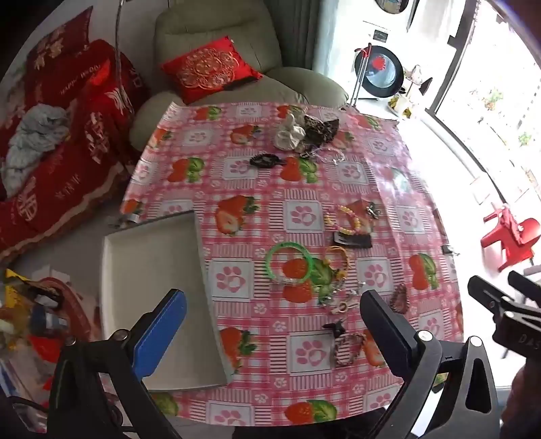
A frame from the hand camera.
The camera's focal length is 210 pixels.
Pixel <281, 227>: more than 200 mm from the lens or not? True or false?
true

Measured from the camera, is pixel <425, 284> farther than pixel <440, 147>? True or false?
false

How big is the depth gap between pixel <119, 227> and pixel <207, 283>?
Around 80 mm deeper.

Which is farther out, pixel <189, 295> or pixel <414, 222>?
Pixel <414, 222> is further away.

